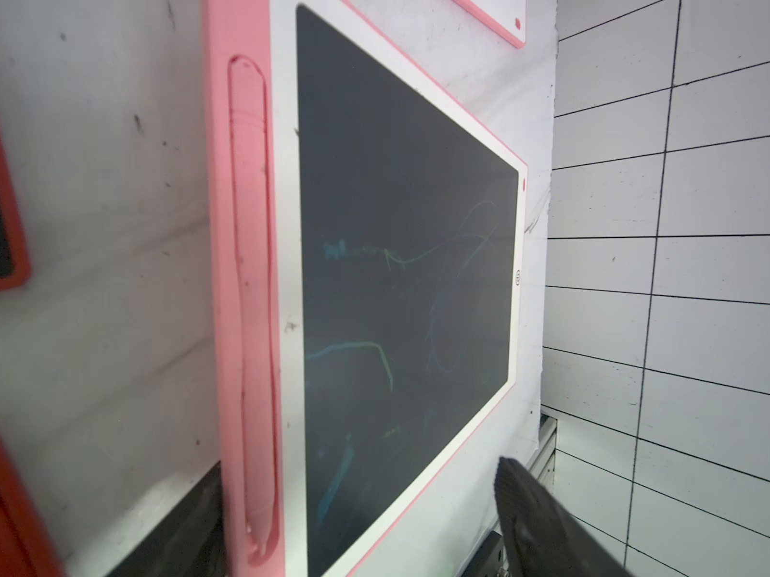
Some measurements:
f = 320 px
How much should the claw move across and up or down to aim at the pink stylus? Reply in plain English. I'd say 0.025 m to the left and 0.094 m up.
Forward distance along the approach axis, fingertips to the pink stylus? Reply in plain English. Around 0.020 m to go.
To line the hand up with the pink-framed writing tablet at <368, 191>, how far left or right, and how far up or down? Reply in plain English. Needs 0.003 m to the right and 0.067 m up to point at the pink-framed writing tablet at <368, 191>.
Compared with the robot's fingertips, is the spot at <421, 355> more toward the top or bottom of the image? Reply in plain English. The spot at <421, 355> is nearer the top of the image than the robot's fingertips.
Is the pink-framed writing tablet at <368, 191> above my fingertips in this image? Yes.
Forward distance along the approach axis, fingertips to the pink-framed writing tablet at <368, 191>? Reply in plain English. About 0.049 m, forward only.
